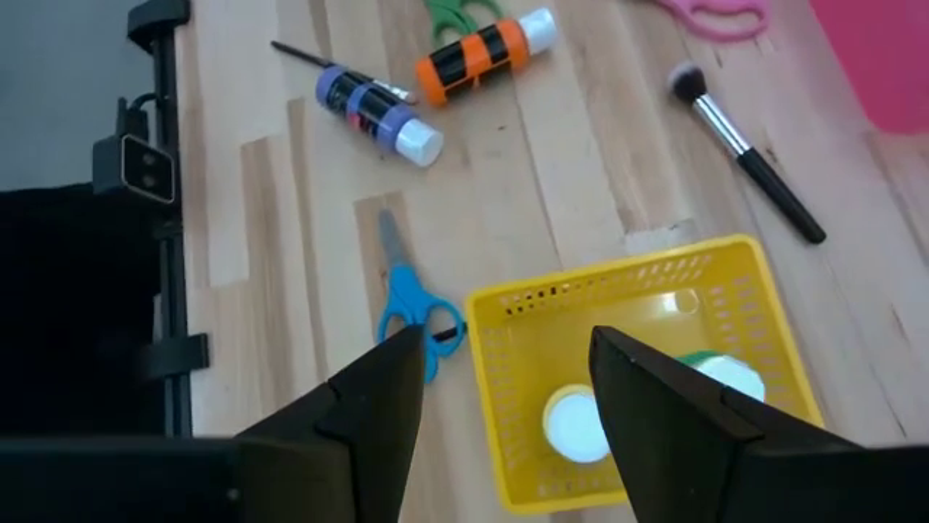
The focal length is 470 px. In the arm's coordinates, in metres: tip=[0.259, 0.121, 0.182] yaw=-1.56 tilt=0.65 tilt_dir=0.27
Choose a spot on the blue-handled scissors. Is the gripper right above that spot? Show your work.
Blue-handled scissors: at (411, 302)
Where the gripper would land: (541, 374)
Error right in the picture ≈ -0.083 m
Error up in the picture ≈ 0.046 m
Picture right, in the arm's axes = (cos(yaw), sin(yaw)) = (cos(-1.56), sin(-1.56)) = (0.011, -1.000)
Picture up, in the arm's axes = (-sin(yaw), cos(yaw)) = (1.000, 0.011)
Move = error right × picture right + error up × picture up = -0.083 × (0.011, -1.000) + 0.046 × (1.000, 0.011) = (0.045, 0.084) m
Target = tip + move = (0.259, 0.121) + (0.045, 0.084) = (0.304, 0.205) m
Distance to move = √(0.045² + 0.084²) = 0.095 m
Lined up (within 0.02 m)? 0.095 ≥ 0.02, so no
